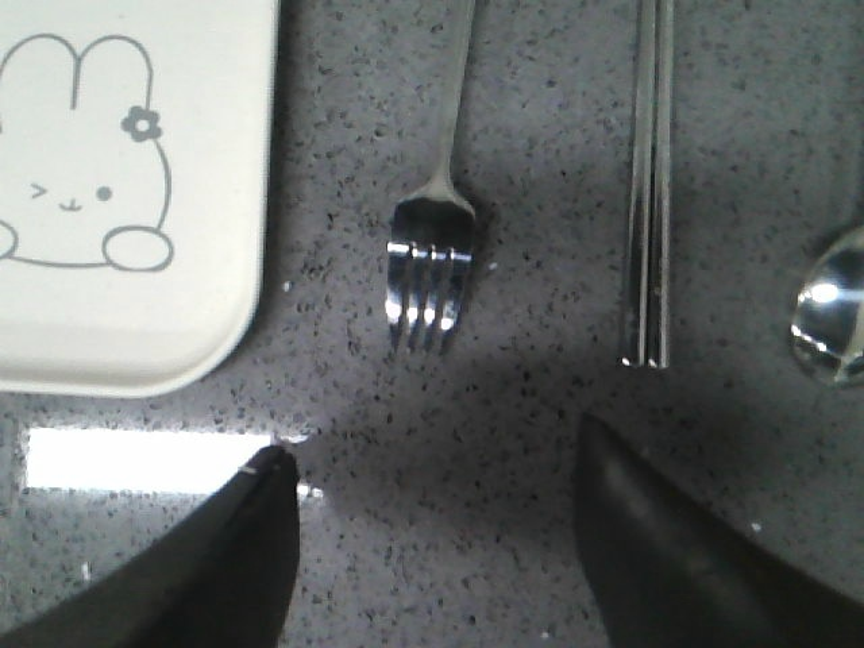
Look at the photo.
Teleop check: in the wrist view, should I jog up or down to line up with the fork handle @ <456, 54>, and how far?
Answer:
up: 2.8 inches
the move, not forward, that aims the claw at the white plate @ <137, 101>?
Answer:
left: 3.6 inches, up: 2.3 inches
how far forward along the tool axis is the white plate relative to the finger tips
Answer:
roughly 4.4 inches
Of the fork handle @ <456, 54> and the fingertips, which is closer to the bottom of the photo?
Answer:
the fingertips
